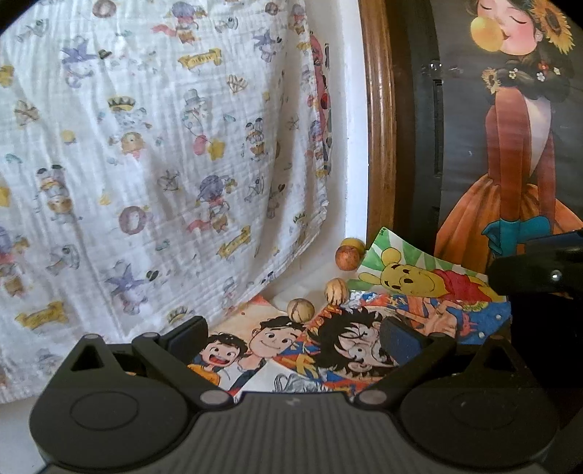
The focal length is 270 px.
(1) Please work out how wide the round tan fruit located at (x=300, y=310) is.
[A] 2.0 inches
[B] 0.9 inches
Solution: [A] 2.0 inches
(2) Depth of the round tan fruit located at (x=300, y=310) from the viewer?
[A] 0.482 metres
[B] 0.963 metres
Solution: [A] 0.482 metres
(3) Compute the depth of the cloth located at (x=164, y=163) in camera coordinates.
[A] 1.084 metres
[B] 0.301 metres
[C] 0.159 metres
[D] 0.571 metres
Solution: [B] 0.301 metres
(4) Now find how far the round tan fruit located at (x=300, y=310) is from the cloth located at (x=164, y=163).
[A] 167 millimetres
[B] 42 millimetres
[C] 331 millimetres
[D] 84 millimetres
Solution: [C] 331 millimetres
